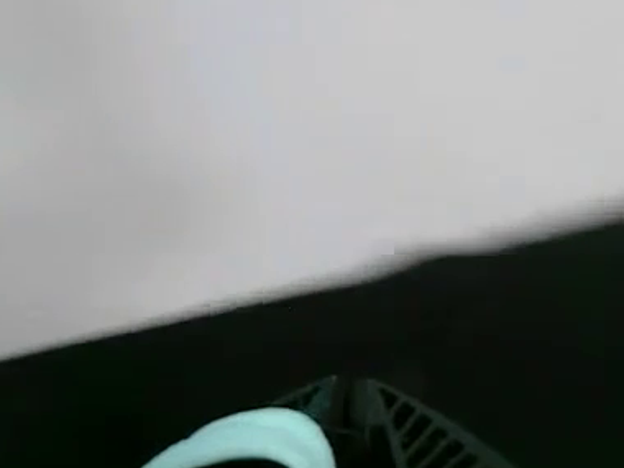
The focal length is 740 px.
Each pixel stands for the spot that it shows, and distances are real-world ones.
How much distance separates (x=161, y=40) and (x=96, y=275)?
128 mm

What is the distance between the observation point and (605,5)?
0.912 feet

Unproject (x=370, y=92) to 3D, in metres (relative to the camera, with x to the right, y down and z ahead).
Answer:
(0.023, -0.055, 0.292)

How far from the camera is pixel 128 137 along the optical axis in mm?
291

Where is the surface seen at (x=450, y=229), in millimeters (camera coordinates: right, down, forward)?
(64, -2, 339)

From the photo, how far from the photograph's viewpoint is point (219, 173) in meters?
0.31

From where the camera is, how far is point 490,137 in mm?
309

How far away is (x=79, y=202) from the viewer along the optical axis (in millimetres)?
313

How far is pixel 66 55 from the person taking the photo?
26.2 centimetres

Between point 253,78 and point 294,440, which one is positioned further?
point 253,78

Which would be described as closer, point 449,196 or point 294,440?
point 294,440

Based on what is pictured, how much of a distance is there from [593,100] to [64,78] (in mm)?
201

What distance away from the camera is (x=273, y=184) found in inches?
12.70

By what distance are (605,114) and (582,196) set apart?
41 millimetres

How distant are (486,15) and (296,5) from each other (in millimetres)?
72

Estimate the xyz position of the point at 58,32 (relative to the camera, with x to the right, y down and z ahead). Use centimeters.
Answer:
(-8.2, -6.6, 25.7)

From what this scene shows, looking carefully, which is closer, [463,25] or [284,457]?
[284,457]

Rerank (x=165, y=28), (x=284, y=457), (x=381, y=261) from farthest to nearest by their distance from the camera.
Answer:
1. (x=381, y=261)
2. (x=165, y=28)
3. (x=284, y=457)

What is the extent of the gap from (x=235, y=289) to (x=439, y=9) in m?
0.16

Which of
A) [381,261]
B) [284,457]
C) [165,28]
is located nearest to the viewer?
[284,457]

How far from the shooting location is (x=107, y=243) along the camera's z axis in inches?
13.16

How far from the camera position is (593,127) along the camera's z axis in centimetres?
30.6

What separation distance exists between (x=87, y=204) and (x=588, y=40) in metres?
0.21
